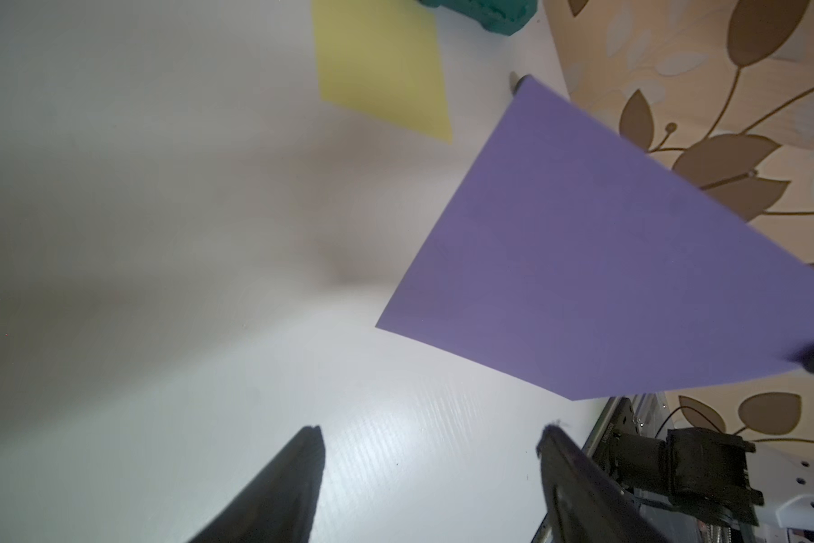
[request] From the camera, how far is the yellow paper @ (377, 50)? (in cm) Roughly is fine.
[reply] 28 centimeters
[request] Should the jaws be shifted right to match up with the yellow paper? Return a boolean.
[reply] False
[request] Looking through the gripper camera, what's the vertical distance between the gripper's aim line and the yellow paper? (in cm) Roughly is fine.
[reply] Up: 13 centimeters
